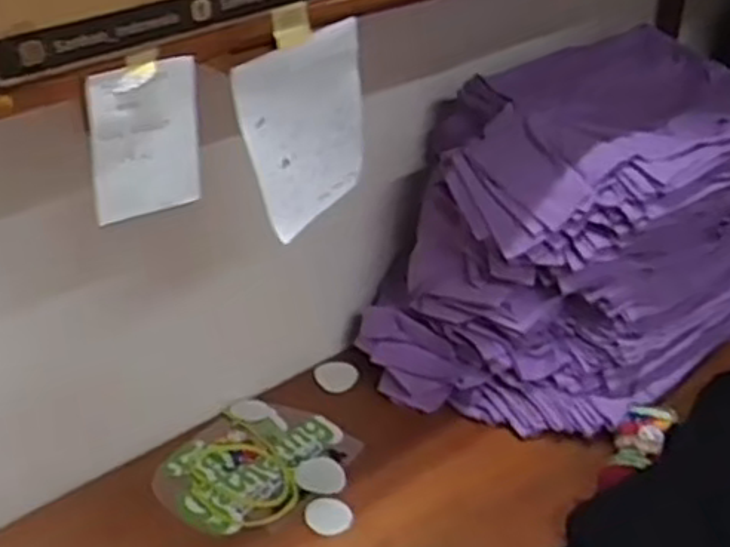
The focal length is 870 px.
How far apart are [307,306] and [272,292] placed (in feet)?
0.212

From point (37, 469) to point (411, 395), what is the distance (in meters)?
0.507

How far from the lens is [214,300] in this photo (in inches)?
47.70

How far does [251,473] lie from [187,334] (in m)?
0.217

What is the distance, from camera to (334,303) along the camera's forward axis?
50.90 inches

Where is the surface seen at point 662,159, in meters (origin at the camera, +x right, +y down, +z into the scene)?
(0.327, -0.129, 1.004)

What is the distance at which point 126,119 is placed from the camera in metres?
0.551

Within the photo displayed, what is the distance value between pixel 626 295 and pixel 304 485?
0.461 m

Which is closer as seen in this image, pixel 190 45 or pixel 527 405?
pixel 190 45

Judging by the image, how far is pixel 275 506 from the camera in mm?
1087

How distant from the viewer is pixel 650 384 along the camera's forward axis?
4.143ft

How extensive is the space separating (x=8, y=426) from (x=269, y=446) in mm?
336

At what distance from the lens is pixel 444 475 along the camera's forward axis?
43.40 inches

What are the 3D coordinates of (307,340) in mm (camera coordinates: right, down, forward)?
(-88, 98, 1295)

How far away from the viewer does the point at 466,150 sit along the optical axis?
3.561 feet

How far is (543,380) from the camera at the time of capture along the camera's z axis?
117.2 cm

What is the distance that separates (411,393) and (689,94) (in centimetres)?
57.9

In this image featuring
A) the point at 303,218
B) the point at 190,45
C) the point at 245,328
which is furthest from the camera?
the point at 245,328

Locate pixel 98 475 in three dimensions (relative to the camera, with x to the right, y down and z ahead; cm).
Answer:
(-36.2, 27.3, 116.0)

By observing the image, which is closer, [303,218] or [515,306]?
[303,218]

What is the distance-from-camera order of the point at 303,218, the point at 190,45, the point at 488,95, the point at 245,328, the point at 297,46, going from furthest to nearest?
the point at 245,328
the point at 488,95
the point at 303,218
the point at 297,46
the point at 190,45

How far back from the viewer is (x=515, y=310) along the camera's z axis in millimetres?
1121

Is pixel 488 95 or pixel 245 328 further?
pixel 245 328
